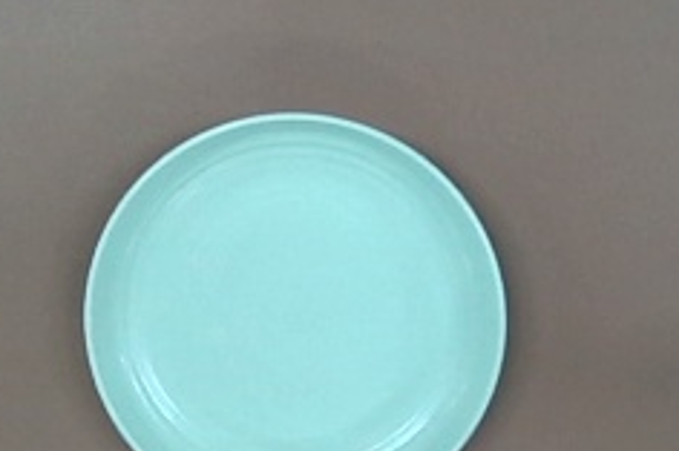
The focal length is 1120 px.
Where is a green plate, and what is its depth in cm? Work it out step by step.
Location: (294, 320)
Edges: (84, 320), (507, 320)
Size in the image = 507 - 84 = 423 px
Actual size ≈ 20.0 cm
Depth = focal length · actual size / size in the image = 1120 · 20.0 / 423 = 53.0 cm
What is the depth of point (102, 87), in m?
0.535
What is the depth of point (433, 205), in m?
0.519
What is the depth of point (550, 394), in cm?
55.0
